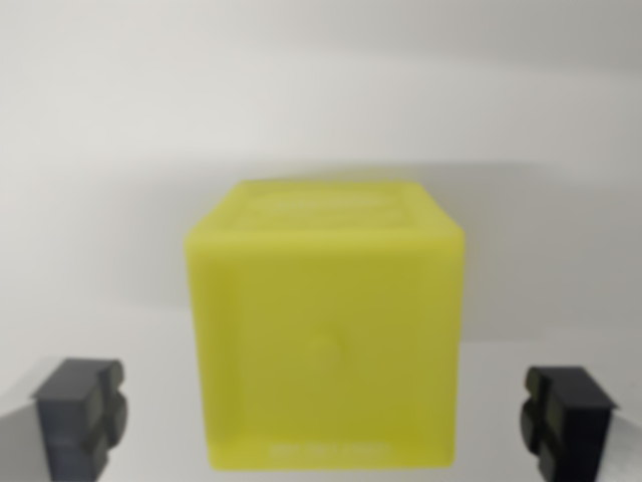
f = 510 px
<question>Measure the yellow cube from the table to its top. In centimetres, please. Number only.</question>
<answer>5.5</answer>
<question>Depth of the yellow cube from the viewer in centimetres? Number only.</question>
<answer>10.7</answer>
